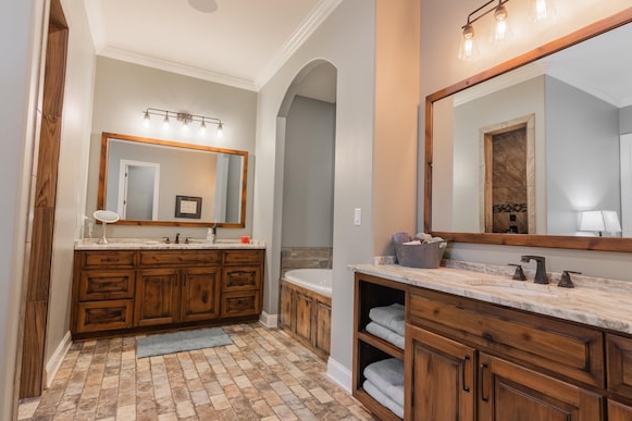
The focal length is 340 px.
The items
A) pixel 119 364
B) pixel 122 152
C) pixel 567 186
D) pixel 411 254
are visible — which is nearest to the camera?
pixel 567 186

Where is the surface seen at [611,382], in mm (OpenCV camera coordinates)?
(824, 478, 917)

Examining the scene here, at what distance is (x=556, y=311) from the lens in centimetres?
102

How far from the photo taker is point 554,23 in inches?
64.4

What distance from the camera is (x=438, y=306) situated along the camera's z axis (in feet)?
4.82

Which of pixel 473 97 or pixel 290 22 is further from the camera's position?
pixel 290 22

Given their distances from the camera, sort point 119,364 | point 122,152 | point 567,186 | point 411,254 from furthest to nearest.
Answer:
1. point 122,152
2. point 119,364
3. point 411,254
4. point 567,186

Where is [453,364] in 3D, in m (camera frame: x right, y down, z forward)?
(0.57, 0.64, 1.38)

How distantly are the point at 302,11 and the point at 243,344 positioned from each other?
2.97m

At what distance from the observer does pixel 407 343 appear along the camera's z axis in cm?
164

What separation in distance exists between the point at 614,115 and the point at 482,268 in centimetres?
94

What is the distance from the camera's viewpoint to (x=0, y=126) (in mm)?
1524

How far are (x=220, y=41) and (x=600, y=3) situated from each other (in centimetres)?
308

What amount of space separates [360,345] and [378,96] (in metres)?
1.58

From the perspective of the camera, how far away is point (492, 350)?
1233mm

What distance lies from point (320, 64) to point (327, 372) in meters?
2.56

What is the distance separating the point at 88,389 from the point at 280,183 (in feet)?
7.67

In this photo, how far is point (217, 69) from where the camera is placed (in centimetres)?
402

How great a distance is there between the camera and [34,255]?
7.02 ft

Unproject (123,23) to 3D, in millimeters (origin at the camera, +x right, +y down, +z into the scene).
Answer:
(-1779, -1732, 3195)

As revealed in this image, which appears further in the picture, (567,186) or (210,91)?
(210,91)

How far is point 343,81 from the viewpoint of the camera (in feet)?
8.43

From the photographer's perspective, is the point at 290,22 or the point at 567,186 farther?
the point at 290,22
